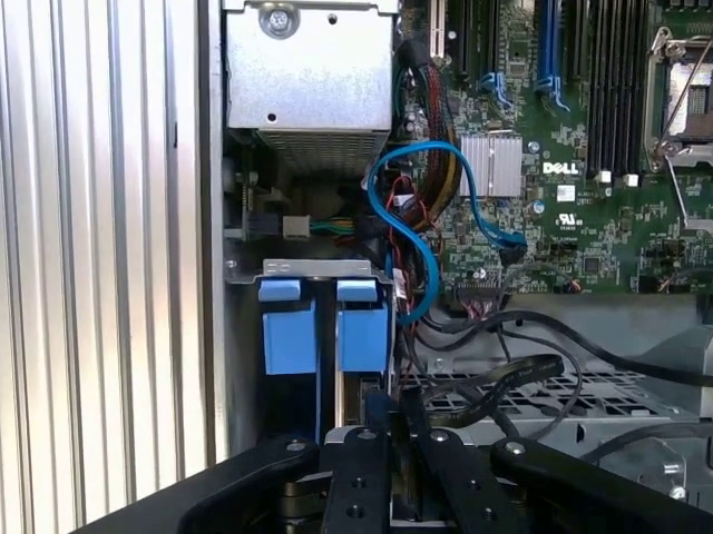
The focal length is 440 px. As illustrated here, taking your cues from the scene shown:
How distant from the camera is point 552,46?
0.303m

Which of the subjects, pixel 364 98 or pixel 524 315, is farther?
pixel 524 315

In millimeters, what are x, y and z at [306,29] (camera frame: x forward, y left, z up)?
(164, 18, 91)

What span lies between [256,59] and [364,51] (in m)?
0.041

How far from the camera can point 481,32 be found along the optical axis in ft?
1.007

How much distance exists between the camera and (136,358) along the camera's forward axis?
32.8cm

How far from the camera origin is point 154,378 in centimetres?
32.9

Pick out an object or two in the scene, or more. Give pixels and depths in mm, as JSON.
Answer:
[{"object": "disk", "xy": [362, 335], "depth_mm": 185}]

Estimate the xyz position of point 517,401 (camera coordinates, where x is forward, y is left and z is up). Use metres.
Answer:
(0.283, -0.104, -0.082)

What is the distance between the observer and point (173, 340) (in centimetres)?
32.8

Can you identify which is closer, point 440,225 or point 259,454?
point 259,454

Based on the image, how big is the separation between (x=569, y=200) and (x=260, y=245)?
0.235m

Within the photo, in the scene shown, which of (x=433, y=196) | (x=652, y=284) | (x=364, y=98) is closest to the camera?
(x=364, y=98)

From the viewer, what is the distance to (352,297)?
17.9cm

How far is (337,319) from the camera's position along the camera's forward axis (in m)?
0.187

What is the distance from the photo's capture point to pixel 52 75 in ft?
1.014

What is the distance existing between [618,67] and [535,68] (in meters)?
0.063

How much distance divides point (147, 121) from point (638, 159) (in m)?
0.359
